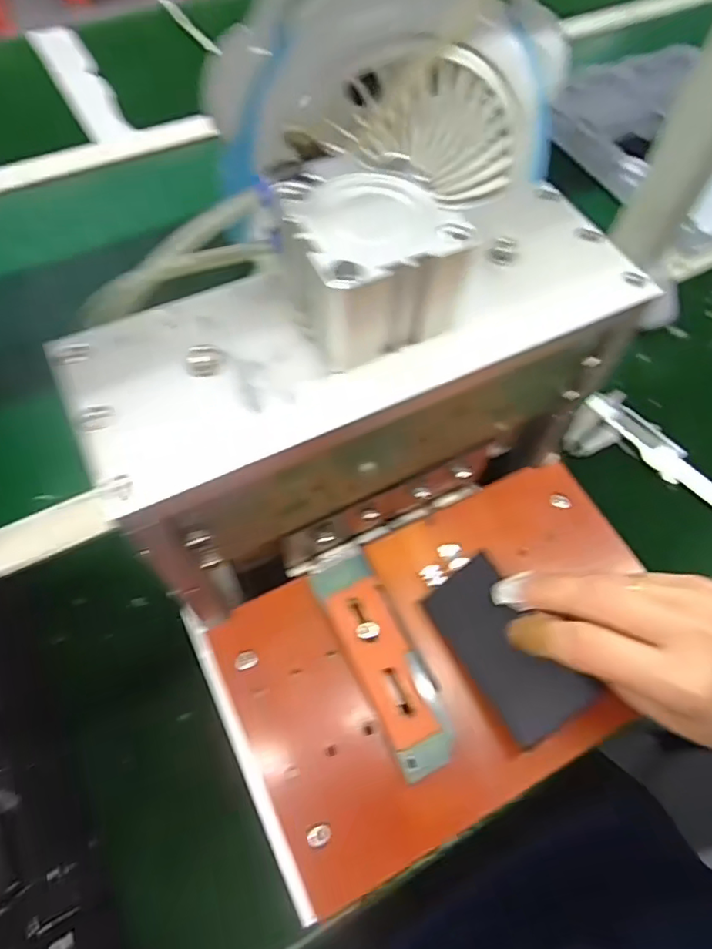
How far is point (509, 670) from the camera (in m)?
0.274
